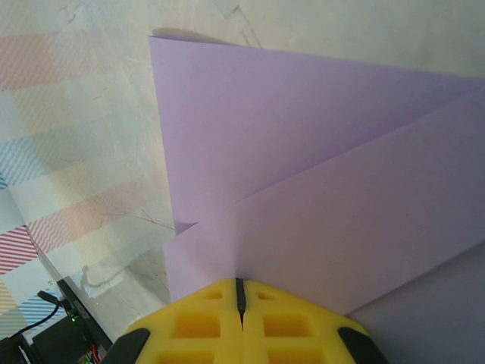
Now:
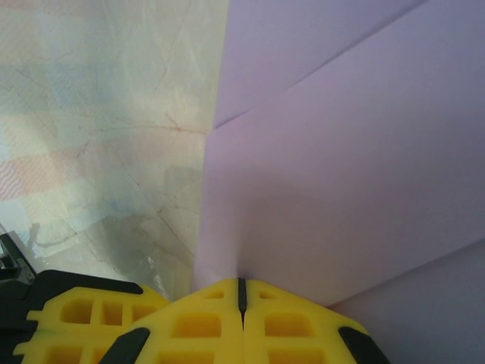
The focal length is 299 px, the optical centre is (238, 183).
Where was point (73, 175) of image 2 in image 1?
[106, 231]
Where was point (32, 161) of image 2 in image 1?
[75, 217]
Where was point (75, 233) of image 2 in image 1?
[115, 274]
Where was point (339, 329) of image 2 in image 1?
on the gripper
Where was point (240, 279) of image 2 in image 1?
on the gripper
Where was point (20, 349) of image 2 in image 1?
out of view
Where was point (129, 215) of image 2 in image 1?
[150, 264]
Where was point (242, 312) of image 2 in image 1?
on the gripper
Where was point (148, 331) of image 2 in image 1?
on the gripper
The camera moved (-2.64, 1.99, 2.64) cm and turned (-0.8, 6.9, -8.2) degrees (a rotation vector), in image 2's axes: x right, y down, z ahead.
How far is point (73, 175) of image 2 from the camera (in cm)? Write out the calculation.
Same point in image 1: (106, 231)
Lens distortion: small
Corrected for the turn = (106, 231) rotated by (0.8, -6.9, 8.2) degrees = (55, 207)
Parallax in y = 207 − 175 = 32 px
Pixels from centre = 207 − 183 = 24 px
Depth = (focal length × move down − pixels from centre × move ahead) / parallax = (299 × 1.99 − 24 × 2.64) / 32 = (595.01 − 63.36) / 32 = 531.65 / 32 = 16.6 cm
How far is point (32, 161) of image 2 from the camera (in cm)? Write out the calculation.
Same point in image 1: (75, 217)
Lens distortion: small
Corrected for the turn = (75, 217) rotated by (0.8, -6.9, 8.2) degrees = (22, 187)
Parallax in y = 187 − 161 = 26 px
Pixels from centre = 187 − 183 = 4 px
Depth = (focal length × move down − pixels from centre × move ahead) / parallax = (299 × 1.99 − 4 × 2.64) / 26 = (595.01 − 10.56) / 26 = 584.45 / 26 = 22.5 cm
